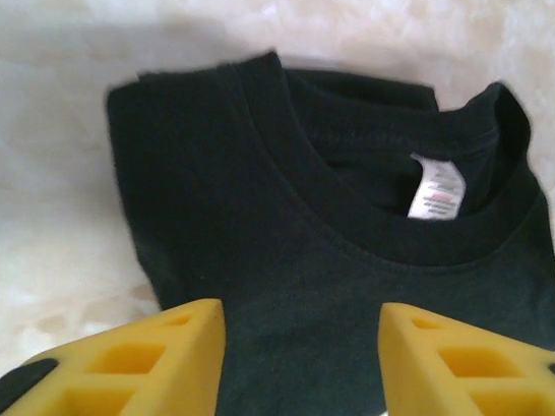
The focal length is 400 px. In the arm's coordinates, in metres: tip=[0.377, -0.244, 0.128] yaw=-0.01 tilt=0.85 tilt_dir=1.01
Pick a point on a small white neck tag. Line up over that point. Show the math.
Small white neck tag: at (442, 187)
Going straight down, the gripper lands at: (179, 297)
Gap right in the picture ≈ 0.095 m
Gap up in the picture ≈ 0.049 m
Picture right, in the arm's axes = (cos(yaw), sin(yaw)) = (cos(-0.01), sin(-0.01)) = (1.000, -0.010)
Picture up, in the arm's axes = (-sin(yaw), cos(yaw)) = (0.010, 1.000)
Move = gap right * picture right + gap up * picture up = 0.095 * (1.000, -0.010) + 0.049 * (0.010, 1.000) = (0.095, 0.048) m
New position = tip + move = (0.377, -0.244) + (0.095, 0.048) = (0.472, -0.196) m
Distance to move = sqrt(0.095^2 + 0.048^2) = 0.106 m
Lined up before the move (within 0.02 m)? 0.106 >= 0.02, so no
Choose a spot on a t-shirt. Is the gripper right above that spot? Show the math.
T-shirt: at (268, 177)
Going straight down, the gripper lands at: (179, 297)
Gap right in the picture ≈ 0.015 m
Gap up in the picture ≈ 0.047 m
Picture right, in the arm's axes = (cos(yaw), sin(yaw)) = (cos(-0.01), sin(-0.01)) = (1.000, -0.010)
Picture up, in the arm's axes = (-sin(yaw), cos(yaw)) = (0.010, 1.000)
Move = gap right * picture right + gap up * picture up = 0.015 * (1.000, -0.010) + 0.047 * (0.010, 1.000) = (0.015, 0.047) m
New position = tip + move = (0.377, -0.244) + (0.015, 0.047) = (0.392, -0.197) m
Distance to move = sqrt(0.015^2 + 0.047^2) = 0.049 m
Lined up (within 0.02 m)? 0.049 >= 0.02, so no
